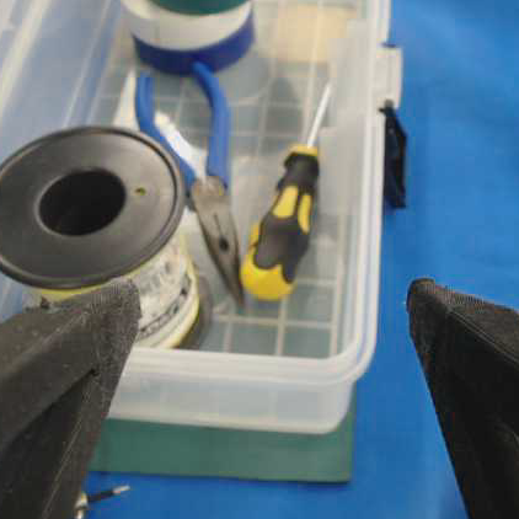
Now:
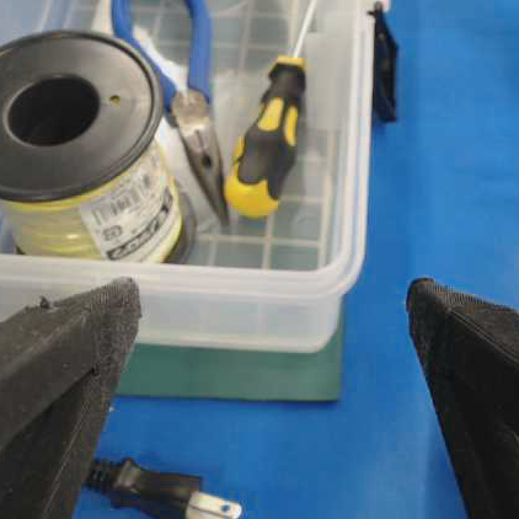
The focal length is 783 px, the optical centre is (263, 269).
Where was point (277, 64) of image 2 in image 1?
[292, 153]
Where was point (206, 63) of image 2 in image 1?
[224, 150]
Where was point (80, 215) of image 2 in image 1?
hidden
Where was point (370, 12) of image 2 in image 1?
[381, 109]
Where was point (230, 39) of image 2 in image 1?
[248, 128]
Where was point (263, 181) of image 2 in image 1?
[278, 266]
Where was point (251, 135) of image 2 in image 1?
[267, 222]
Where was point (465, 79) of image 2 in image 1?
[472, 167]
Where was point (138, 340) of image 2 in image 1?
[155, 419]
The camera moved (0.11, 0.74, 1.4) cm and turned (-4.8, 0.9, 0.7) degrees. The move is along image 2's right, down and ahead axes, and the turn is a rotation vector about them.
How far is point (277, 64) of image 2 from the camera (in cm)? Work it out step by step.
Same point in image 1: (292, 153)
Lens distortion: small
With the camera's turn undone = (292, 153) rotated by (4.8, -0.9, -0.7) degrees = (278, 85)
Parallax in y = 85 - 64 = 21 px
Pixels from centre = 85 - 269 = -184 px
Depth = (focal length × move down - pixels from centre × move ahead) / parallax = (783 × 0.74 - (-184) × 1.4) / 21 = (579.42 - (-257.6)) / 21 = 837.02 / 21 = 39.9 cm
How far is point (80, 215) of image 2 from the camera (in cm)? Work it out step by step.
Same point in image 1: hidden, so can't triangulate
Depth ≈ 28.0 cm
